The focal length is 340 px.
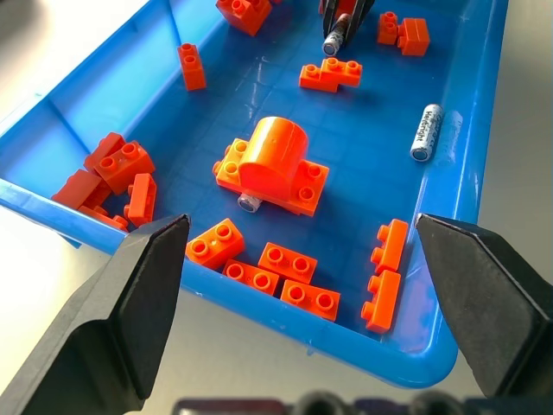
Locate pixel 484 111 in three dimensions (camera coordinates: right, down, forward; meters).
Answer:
(0.101, -0.047, 0.163)

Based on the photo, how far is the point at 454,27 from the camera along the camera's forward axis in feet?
0.888

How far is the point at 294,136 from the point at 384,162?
0.249ft

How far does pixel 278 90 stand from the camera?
24.0 centimetres

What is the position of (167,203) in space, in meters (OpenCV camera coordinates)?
(-0.062, -0.003, 0.194)

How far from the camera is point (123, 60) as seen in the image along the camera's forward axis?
200 mm

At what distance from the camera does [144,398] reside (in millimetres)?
70

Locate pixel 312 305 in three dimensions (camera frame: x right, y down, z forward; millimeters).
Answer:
(17, 44, 156)

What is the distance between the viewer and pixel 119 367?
0.212 feet

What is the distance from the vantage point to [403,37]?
25.2 centimetres

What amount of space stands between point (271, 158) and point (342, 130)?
86 mm

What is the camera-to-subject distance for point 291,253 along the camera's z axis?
170 millimetres

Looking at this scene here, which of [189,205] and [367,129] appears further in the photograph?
[367,129]

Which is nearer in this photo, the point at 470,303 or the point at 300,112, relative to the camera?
the point at 470,303

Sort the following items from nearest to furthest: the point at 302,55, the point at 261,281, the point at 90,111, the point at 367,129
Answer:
the point at 261,281 → the point at 90,111 → the point at 367,129 → the point at 302,55

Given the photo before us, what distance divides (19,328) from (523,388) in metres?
0.214

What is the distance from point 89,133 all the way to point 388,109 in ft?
0.619

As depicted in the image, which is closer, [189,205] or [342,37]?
[189,205]

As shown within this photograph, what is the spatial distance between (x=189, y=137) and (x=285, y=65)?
0.094m

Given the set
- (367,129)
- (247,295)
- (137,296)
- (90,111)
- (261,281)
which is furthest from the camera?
(367,129)

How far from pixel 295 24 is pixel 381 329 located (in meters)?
0.240

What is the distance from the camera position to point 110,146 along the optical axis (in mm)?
195

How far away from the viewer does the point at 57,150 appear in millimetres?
178
